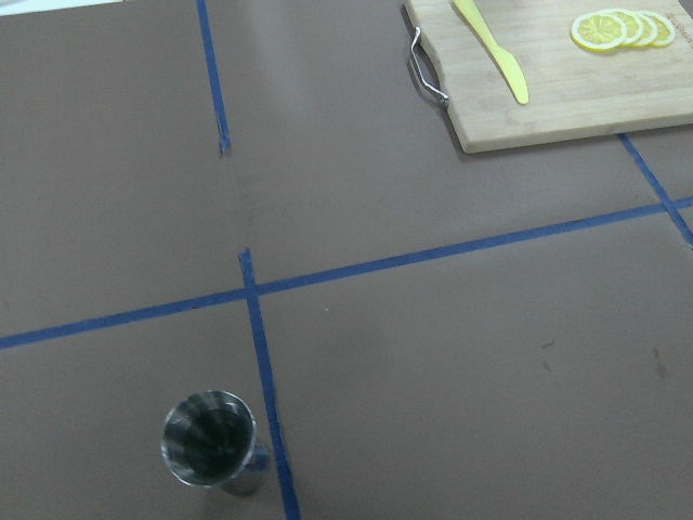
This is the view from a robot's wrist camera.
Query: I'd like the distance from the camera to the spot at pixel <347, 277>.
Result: 17.1 inches
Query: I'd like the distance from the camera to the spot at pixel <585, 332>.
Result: 16.5 inches
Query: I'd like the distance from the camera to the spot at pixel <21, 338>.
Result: 15.7 inches
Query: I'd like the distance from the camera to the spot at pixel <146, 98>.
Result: 20.7 inches
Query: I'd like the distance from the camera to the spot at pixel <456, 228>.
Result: 18.2 inches
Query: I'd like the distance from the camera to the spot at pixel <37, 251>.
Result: 17.2 inches
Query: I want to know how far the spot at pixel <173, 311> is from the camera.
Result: 16.3 inches
